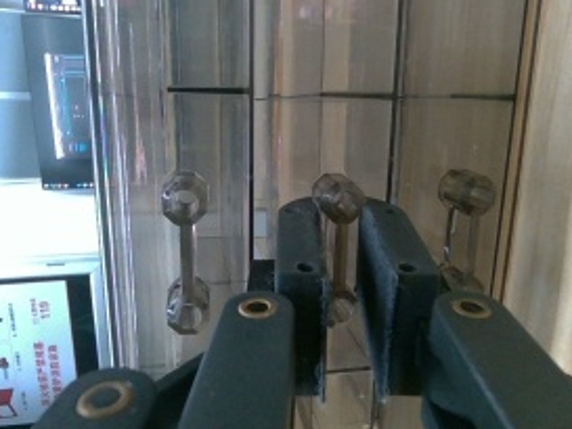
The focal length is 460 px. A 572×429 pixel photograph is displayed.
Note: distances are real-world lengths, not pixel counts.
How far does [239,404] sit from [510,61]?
107 millimetres

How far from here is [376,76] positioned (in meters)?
0.111

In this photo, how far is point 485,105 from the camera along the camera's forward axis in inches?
4.57

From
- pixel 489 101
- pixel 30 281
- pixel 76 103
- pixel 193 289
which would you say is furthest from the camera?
pixel 76 103

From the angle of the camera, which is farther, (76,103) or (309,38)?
(76,103)

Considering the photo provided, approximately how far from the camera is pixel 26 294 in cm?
132.3

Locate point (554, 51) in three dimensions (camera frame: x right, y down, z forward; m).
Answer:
(0.065, -0.040, 0.109)

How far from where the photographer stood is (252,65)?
0.345 ft

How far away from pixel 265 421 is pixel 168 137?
7.2 centimetres

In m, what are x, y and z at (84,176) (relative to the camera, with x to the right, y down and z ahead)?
(-0.726, -0.136, 1.646)

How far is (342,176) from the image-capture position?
0.097 meters

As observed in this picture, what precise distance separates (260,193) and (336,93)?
0.034 m

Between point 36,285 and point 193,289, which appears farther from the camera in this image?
point 36,285

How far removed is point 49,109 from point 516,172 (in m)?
1.751

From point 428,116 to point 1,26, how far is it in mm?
1925

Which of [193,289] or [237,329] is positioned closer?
[237,329]

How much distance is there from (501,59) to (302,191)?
0.064m

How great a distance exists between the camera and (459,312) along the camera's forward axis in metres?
0.069

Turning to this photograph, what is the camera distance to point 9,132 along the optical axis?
166.4cm

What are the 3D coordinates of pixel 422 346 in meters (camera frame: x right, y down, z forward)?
(0.023, 0.022, 0.075)

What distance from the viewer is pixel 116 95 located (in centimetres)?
10.1

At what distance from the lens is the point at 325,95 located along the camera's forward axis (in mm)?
110

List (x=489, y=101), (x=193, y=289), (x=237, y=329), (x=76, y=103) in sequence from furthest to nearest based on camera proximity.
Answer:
(x=76, y=103), (x=489, y=101), (x=193, y=289), (x=237, y=329)
